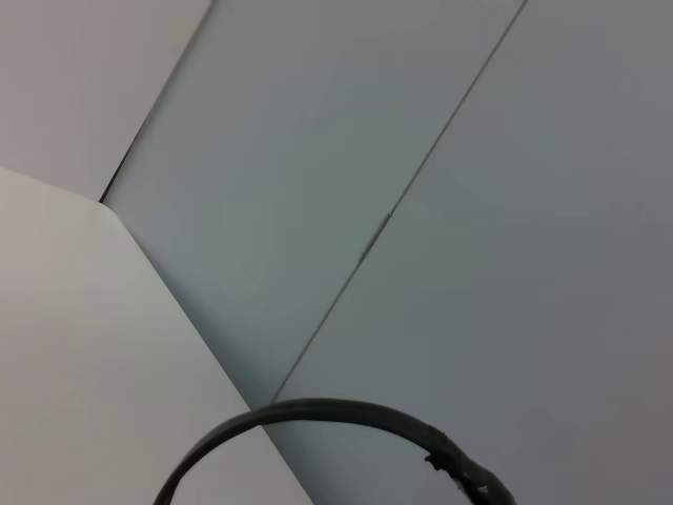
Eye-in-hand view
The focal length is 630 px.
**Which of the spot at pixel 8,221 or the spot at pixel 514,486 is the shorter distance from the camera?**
spot at pixel 514,486

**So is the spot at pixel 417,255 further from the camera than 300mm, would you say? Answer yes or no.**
Yes.

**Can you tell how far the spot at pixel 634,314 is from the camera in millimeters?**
375

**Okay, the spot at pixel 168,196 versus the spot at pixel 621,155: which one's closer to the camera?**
spot at pixel 621,155

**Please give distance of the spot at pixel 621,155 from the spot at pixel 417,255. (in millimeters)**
161

